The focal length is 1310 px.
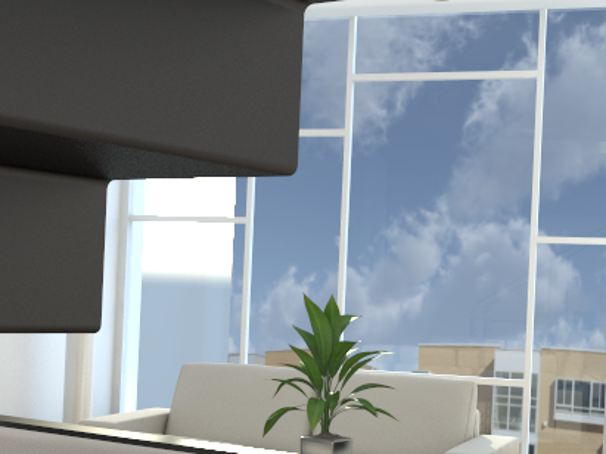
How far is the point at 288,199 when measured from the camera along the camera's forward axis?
7.31 m

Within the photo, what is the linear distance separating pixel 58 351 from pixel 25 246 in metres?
5.64

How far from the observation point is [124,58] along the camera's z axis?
3.48ft

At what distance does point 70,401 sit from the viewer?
6.46m

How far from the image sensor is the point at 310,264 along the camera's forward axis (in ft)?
23.8

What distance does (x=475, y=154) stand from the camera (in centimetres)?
705

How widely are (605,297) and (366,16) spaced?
1.97m

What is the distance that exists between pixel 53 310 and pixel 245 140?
0.30m

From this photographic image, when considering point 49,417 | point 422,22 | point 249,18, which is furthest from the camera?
point 422,22

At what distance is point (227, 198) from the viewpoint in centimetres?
742

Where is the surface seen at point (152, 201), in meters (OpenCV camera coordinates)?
(-0.87, -0.15, 7.54)

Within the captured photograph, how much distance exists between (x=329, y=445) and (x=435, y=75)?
3.56m

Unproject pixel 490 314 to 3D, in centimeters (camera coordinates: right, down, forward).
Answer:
(98, 46, 697)

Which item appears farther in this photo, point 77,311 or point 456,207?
point 456,207

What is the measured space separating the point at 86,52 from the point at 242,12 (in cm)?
22

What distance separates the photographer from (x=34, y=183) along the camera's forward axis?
51.7 inches

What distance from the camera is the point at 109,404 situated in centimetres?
745

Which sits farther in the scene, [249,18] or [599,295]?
[599,295]

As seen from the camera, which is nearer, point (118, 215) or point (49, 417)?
point (49, 417)

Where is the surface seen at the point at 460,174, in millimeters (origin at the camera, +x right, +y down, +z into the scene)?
(828, -274, 7059)

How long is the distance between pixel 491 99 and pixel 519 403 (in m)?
1.60

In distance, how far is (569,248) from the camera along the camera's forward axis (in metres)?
6.88

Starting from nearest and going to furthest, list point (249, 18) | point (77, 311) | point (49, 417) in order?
point (249, 18) < point (77, 311) < point (49, 417)
